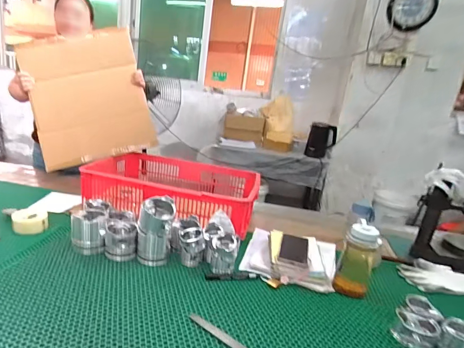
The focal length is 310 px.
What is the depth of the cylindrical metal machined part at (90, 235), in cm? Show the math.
Edge pixels: (89, 209), (89, 255)
True size ≈ 13.0 cm
Size in pixels = 255 - 209 = 46 px
Distance from the camera = focal length * true size / size in pixels = 310 * 13.0 / 46 = 87.6 cm
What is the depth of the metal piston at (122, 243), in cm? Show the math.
Edge pixels: (119, 219), (119, 262)
True size ≈ 11.7 cm
Size in pixels = 262 - 219 = 43 px
Distance from the camera = focal length * true size / size in pixels = 310 * 11.7 / 43 = 84.3 cm
